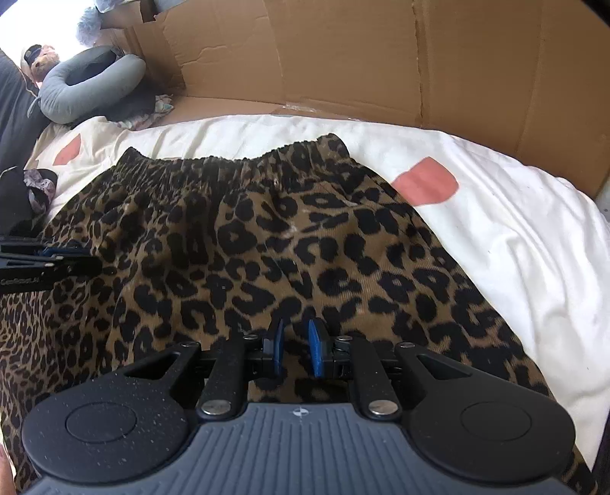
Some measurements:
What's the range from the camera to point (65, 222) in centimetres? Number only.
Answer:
28.1
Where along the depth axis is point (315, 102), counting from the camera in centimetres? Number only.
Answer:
35.7
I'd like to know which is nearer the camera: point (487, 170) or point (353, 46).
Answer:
point (487, 170)
